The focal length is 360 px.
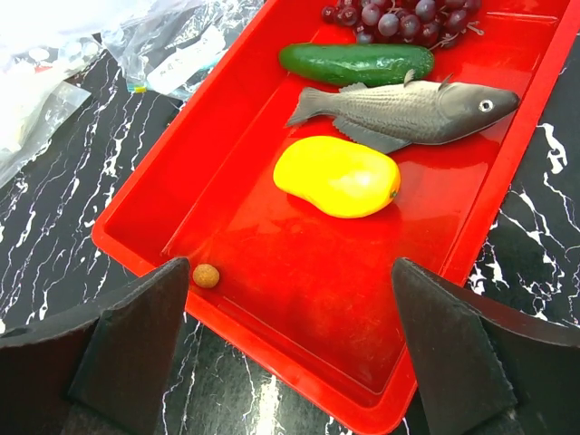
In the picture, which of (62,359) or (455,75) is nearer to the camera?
(62,359)

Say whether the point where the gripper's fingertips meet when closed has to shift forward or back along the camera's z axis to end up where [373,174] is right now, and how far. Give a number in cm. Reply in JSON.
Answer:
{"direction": "forward", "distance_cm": 12.8}

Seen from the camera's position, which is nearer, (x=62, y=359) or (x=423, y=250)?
(x=62, y=359)

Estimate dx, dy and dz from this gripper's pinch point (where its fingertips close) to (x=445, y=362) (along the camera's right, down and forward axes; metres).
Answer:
(0.044, 0.020, -0.051)

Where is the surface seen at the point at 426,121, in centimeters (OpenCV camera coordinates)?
(11.6, -8.7, 30.8)

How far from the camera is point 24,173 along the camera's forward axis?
525mm

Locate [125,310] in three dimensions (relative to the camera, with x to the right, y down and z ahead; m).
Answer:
(-0.044, 0.024, 0.093)

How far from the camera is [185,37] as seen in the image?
43.6cm

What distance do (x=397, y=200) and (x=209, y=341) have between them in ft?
0.695

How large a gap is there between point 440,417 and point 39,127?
0.670 metres

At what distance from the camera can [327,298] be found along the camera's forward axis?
0.990 ft

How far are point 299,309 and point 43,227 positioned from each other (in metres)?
0.372

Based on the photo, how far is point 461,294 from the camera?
0.333 feet

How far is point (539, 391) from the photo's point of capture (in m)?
0.061

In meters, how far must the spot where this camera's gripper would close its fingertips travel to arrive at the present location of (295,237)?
0.186

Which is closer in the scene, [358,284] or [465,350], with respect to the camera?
[465,350]

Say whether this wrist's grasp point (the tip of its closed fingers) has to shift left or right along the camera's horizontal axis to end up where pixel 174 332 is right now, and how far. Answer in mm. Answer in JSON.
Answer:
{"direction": "left", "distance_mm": 43}

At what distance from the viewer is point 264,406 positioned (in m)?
0.282

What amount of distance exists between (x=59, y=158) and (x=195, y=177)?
0.917 feet

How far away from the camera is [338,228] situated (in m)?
0.326

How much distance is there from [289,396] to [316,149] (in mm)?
205

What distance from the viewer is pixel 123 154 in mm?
474

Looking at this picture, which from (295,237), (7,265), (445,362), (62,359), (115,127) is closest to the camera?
(62,359)

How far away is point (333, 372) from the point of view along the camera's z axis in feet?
0.895

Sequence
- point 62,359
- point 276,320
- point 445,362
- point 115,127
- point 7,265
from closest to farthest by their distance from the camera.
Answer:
point 62,359, point 445,362, point 276,320, point 7,265, point 115,127

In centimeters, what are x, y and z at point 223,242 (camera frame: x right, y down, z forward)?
(-7.1, 2.1, 35.9)

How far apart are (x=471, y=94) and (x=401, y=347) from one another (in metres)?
0.212
